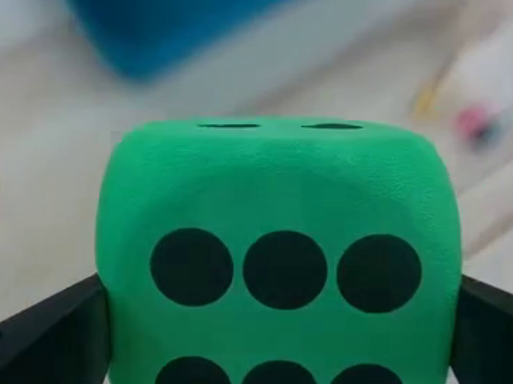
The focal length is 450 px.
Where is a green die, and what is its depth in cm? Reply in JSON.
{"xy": [278, 222], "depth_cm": 8.8}
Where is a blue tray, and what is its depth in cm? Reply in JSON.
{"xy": [160, 2], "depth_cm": 29.3}
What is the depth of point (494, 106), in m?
0.340
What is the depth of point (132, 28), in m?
0.288
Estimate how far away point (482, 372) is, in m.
0.087
